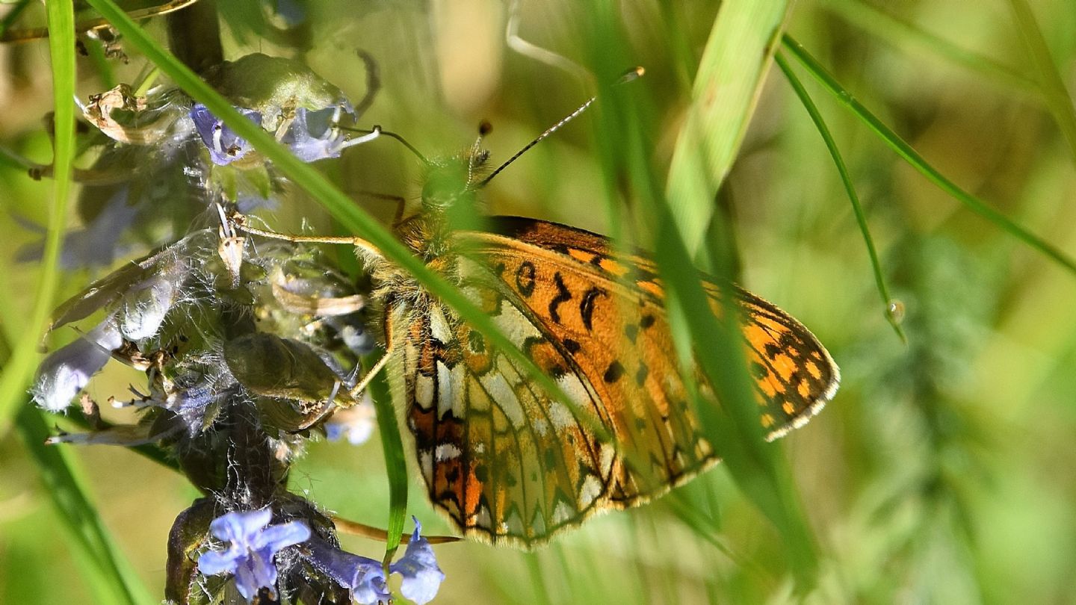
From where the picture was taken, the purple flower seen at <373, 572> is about 4.7 centimetres away.
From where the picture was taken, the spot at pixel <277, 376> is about 4.6 centimetres away.
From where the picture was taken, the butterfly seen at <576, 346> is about 6.5 centimetres away.
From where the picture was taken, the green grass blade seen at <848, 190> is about 5.0 centimetres away.
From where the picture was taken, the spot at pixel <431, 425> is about 6.6 centimetres away.
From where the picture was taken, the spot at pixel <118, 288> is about 4.7 centimetres away.
